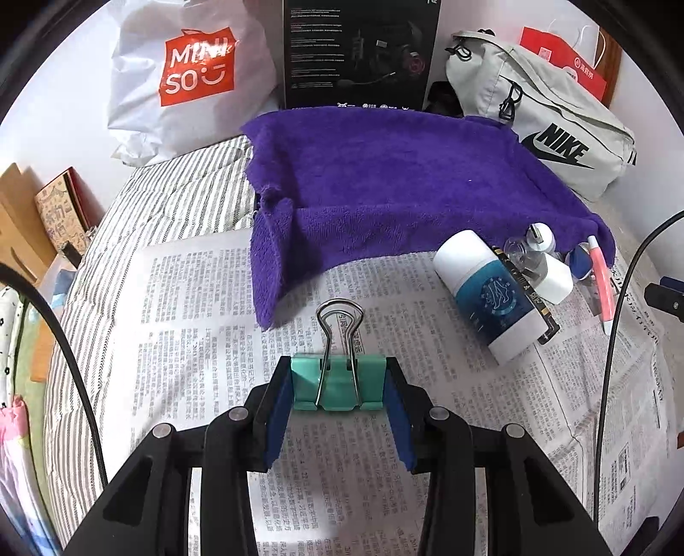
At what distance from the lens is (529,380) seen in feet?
0.399

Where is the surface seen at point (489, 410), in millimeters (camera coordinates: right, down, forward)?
(80, 60, 113)

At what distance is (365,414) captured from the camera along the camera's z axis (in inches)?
4.50

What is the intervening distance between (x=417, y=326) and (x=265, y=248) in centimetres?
9.1

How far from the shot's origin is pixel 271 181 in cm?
15.7

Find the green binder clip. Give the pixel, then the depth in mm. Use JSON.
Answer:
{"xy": [337, 382], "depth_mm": 107}

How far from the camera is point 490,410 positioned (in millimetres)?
113

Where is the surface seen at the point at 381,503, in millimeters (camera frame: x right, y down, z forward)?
(19, 91, 89)

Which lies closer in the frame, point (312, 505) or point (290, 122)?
point (312, 505)

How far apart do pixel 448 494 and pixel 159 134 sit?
38.2 centimetres

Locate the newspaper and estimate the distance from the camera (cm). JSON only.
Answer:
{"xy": [205, 308], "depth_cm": 14.1}

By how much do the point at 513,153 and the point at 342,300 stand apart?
0.334 m

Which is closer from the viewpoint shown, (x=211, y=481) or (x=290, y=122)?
(x=211, y=481)

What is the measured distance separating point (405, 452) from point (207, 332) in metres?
0.117

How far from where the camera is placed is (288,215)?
4.98 inches

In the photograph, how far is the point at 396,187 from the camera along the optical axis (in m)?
0.207

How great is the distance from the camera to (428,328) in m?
0.141

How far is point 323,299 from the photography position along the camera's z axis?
14.9 cm

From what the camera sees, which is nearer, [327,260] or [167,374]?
[167,374]
